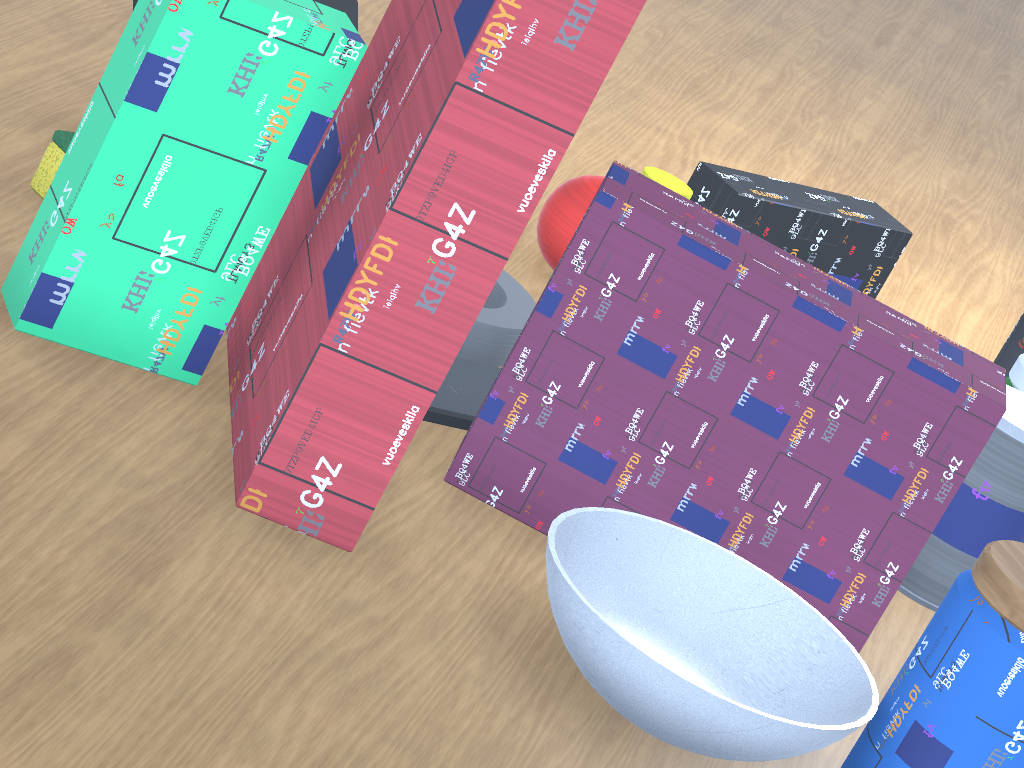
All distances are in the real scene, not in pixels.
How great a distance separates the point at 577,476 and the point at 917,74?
145.8 centimetres

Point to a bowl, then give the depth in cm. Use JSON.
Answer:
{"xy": [700, 638], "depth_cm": 146.8}

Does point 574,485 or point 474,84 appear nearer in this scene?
point 474,84

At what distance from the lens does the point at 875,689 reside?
4.649ft

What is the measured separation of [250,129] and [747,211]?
1.742 ft

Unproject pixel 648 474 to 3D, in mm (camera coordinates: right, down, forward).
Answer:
(64, 42, 1509)

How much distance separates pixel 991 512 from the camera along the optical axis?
5.457 feet

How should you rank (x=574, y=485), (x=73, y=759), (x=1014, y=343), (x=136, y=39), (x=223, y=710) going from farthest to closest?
(x=1014, y=343) → (x=574, y=485) → (x=136, y=39) → (x=223, y=710) → (x=73, y=759)

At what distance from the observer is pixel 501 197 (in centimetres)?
134.0

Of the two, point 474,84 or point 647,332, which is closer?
point 474,84

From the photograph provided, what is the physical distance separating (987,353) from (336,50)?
87.2cm

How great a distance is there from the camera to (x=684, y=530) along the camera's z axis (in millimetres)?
1476

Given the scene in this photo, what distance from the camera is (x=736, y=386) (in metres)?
1.490

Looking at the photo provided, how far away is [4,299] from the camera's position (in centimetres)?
146.2

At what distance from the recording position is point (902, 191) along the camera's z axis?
247.7 centimetres

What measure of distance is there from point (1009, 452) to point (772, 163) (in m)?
0.738

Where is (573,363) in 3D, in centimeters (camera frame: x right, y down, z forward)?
(2.9, -1.0, 149.8)

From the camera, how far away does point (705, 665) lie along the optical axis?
4.791 feet
